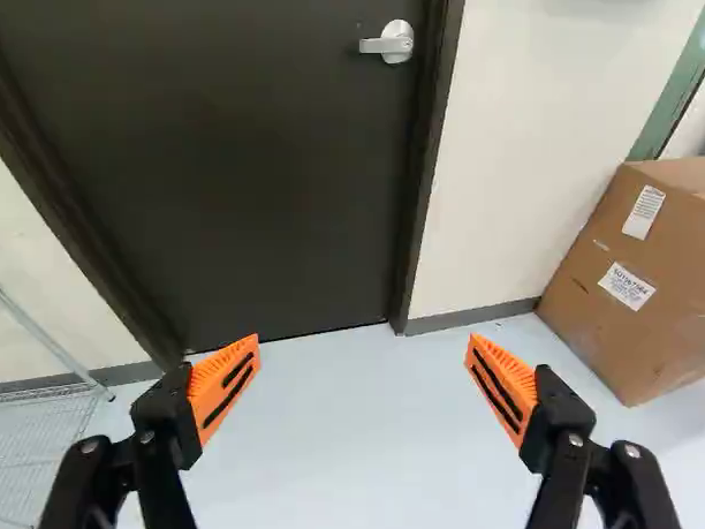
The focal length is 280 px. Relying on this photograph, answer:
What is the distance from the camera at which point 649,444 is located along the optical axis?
0.788m

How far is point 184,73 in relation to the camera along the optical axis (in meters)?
0.619

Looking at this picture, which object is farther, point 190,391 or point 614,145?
point 614,145

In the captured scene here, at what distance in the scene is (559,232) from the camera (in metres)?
1.027

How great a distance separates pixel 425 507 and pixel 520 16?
3.984 feet

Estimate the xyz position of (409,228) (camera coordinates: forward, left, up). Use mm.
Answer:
(895, -185, 115)

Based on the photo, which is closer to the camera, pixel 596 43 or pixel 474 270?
pixel 596 43

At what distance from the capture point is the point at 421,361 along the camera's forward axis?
1.050m

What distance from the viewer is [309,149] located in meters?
0.755

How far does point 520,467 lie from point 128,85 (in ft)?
4.578

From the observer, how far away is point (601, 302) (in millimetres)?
941

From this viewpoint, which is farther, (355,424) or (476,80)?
(355,424)

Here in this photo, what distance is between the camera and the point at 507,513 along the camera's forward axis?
0.674 meters

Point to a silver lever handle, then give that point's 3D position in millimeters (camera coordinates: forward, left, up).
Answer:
[391,42], at (592, -81, 464)

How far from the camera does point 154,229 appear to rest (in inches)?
31.64

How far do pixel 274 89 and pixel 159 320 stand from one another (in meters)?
0.829

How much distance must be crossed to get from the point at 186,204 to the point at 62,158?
0.889 ft

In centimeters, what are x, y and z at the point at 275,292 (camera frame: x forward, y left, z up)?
(101.6, 28.3, -10.3)

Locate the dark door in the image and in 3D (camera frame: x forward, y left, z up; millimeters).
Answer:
(233, 164), at (745, 315, 264)
